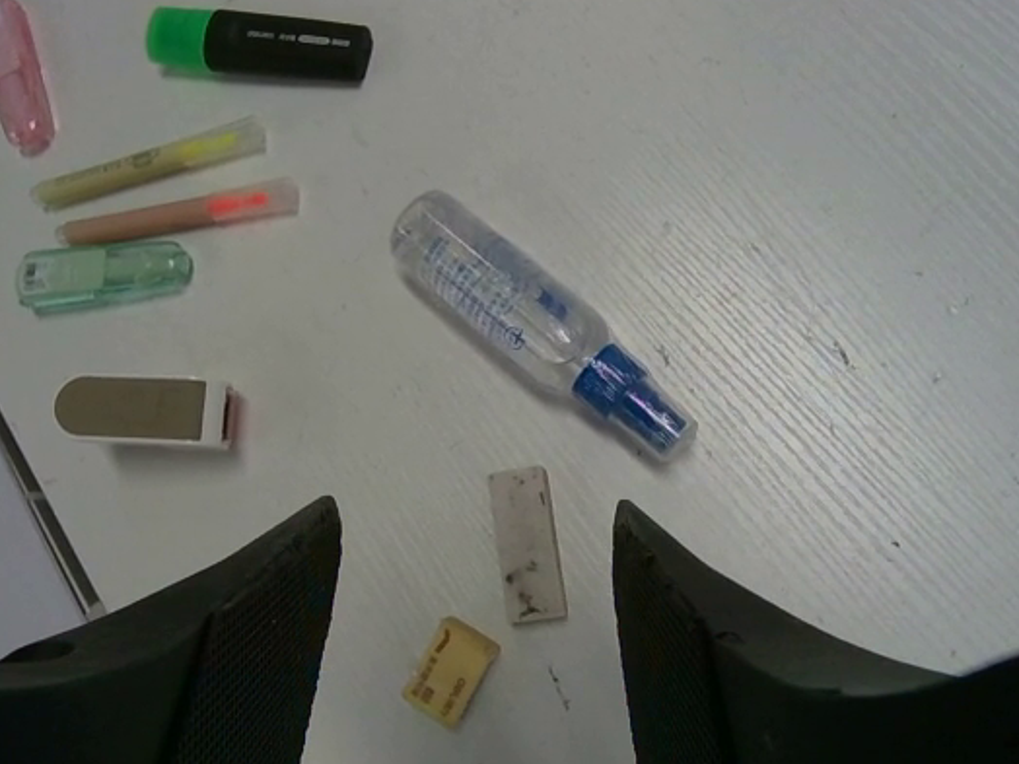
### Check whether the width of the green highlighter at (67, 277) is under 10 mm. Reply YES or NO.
NO

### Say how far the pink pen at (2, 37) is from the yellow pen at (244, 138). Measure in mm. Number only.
150

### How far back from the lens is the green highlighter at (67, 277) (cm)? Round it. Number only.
34

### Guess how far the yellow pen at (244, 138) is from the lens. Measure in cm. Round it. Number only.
33

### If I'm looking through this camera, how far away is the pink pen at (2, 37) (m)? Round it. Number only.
0.37

